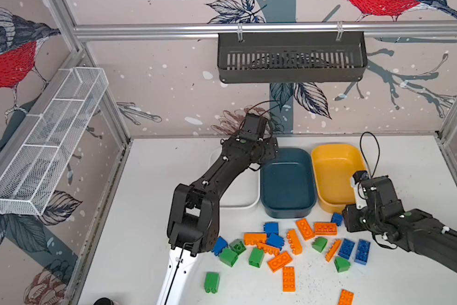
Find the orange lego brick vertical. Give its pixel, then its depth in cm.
(293, 238), 95.6 cm
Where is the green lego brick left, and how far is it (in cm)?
(227, 256), 91.7 cm
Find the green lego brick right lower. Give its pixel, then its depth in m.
(342, 264), 0.897 m
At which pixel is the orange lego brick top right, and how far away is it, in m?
(320, 228), 0.977 m
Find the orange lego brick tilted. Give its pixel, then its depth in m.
(275, 263), 0.919 m
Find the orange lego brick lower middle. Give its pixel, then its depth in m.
(288, 271), 0.903 m
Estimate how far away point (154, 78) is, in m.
1.086
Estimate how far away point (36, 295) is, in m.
0.818
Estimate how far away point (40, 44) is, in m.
0.851
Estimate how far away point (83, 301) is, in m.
0.867
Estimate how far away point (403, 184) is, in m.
1.087
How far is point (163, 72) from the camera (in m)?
1.077
